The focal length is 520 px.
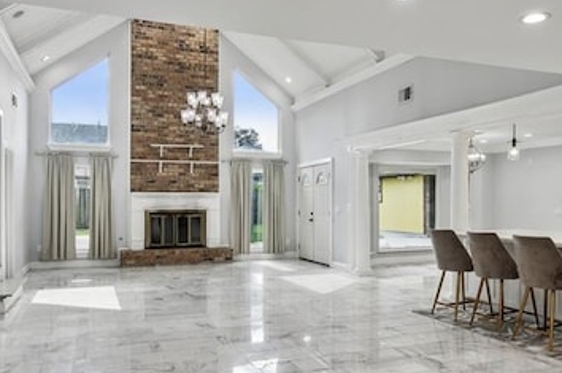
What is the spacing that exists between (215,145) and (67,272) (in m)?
3.72

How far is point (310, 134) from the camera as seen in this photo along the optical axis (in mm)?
10782

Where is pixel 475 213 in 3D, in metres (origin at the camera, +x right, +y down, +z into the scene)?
(4.09, 0.57, 10.77)

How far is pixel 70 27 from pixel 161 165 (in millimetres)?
2968

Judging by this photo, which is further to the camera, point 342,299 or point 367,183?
point 367,183

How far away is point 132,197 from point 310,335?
6.45m

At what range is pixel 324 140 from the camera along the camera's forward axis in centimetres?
1011

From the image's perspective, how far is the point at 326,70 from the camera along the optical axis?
9.71m

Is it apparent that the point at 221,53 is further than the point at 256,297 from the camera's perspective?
Yes

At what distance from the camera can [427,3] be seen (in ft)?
9.94

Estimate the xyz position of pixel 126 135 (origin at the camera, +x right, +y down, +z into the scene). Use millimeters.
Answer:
(-3051, -1000, 10442)

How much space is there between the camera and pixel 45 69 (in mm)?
10193

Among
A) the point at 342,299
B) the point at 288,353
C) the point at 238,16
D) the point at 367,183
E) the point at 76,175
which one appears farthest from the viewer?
the point at 76,175

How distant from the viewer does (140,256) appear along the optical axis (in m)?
10.1

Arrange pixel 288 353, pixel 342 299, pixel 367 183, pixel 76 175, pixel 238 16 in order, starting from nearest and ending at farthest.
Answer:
1. pixel 238 16
2. pixel 288 353
3. pixel 342 299
4. pixel 367 183
5. pixel 76 175

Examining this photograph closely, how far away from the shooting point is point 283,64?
415 inches

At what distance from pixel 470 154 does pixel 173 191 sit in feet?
19.4

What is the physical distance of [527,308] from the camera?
5.46 metres

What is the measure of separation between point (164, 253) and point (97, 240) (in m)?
1.28

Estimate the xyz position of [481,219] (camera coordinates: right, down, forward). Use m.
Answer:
(4.19, 0.70, 10.70)

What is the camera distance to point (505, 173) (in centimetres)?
1051

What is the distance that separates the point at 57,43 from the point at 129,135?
6.76ft

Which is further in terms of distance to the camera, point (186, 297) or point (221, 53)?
point (221, 53)
